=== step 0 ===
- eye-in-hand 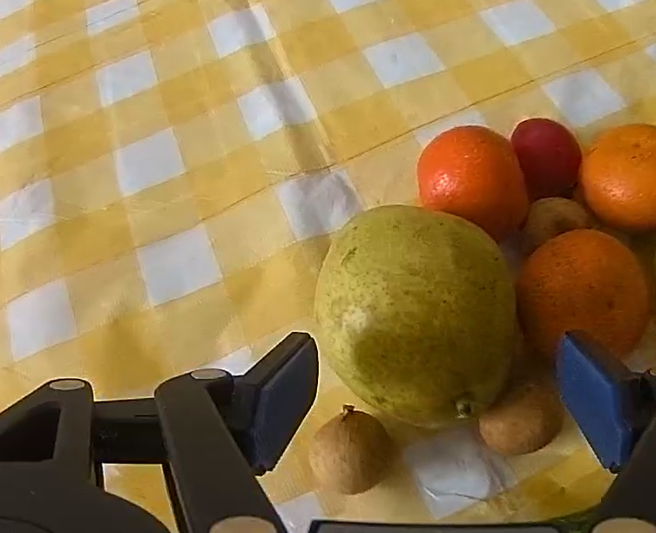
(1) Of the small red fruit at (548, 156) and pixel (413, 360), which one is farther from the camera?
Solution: the small red fruit at (548, 156)
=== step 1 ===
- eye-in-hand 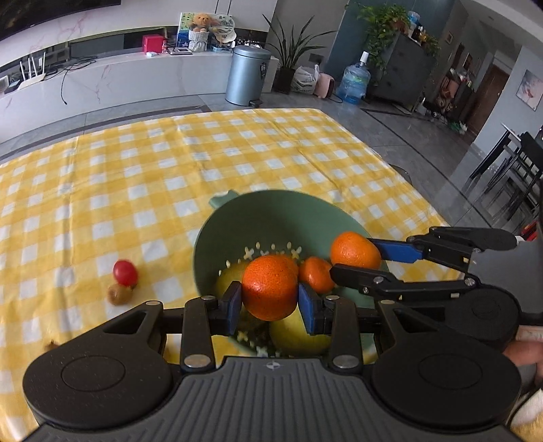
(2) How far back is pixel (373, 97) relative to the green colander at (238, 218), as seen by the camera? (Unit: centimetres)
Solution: about 221.4 centimetres
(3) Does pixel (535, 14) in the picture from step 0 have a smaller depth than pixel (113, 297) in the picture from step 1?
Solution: no
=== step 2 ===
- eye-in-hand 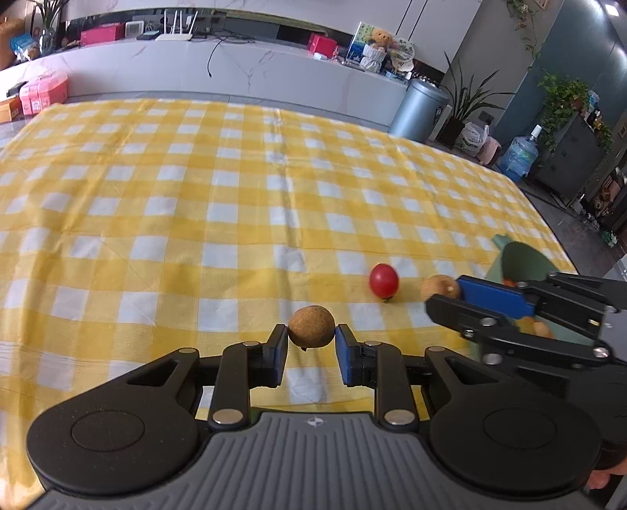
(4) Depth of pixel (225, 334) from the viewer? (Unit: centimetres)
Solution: about 20.2 centimetres
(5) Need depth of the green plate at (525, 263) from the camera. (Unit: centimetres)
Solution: about 28.4 centimetres
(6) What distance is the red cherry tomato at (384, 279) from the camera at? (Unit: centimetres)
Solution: about 25.5 centimetres
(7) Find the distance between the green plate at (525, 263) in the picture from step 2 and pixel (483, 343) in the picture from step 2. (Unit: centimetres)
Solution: about 24.3 centimetres
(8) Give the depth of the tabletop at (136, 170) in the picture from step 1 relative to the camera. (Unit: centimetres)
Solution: about 37.0 centimetres
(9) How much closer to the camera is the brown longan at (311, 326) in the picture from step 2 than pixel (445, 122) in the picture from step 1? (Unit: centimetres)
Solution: 344.6 centimetres
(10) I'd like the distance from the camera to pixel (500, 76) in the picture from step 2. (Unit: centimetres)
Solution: about 166.3 centimetres
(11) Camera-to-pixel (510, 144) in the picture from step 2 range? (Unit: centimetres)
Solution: about 201.7 centimetres
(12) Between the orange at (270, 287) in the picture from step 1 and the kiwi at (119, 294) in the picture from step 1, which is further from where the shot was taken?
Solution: the kiwi
